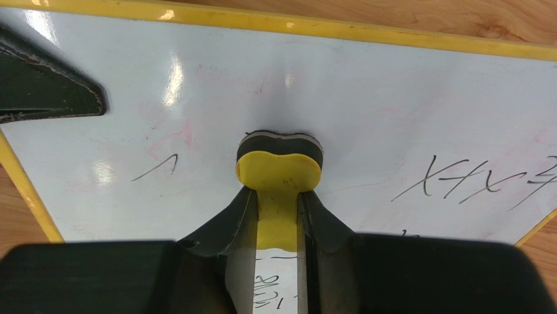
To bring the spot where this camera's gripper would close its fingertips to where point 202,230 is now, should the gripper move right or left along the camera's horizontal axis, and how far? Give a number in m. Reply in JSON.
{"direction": "left", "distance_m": 0.021}

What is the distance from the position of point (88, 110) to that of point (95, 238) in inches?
3.57

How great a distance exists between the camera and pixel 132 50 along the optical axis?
0.102 meters

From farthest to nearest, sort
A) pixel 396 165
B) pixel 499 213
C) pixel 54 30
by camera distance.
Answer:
pixel 499 213, pixel 396 165, pixel 54 30

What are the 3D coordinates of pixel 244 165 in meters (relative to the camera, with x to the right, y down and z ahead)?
(-0.013, 0.004, 0.120)

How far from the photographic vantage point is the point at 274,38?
0.350 ft

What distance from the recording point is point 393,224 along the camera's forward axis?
18.6 cm

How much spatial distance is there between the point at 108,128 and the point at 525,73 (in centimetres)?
18.8

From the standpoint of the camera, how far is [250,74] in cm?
11.4

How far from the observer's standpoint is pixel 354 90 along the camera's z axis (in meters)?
0.124

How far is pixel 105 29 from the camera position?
96 mm

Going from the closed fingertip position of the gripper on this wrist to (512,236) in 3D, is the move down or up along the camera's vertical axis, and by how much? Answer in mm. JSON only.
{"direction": "down", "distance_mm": 42}

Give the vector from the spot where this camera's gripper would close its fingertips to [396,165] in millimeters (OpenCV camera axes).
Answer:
(67, -12, 3)

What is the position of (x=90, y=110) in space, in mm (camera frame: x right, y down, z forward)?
(-73, -18, 111)

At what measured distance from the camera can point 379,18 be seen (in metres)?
0.271

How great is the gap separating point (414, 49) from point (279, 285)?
0.187 metres

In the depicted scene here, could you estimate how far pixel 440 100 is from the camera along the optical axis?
0.427 ft

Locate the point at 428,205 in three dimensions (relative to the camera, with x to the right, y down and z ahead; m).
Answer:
(0.098, 0.031, 0.177)

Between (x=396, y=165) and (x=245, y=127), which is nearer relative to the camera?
(x=245, y=127)

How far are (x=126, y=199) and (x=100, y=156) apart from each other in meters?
0.029

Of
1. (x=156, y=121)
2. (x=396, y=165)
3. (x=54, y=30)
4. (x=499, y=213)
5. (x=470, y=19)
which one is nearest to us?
(x=54, y=30)

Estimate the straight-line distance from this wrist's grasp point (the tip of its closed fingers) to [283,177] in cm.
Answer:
2.9

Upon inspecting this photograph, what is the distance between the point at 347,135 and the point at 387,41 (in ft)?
0.150

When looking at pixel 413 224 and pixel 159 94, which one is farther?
pixel 413 224

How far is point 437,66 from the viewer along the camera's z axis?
0.119 meters

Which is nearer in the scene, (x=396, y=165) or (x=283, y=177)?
(x=283, y=177)

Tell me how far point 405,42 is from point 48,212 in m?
0.194
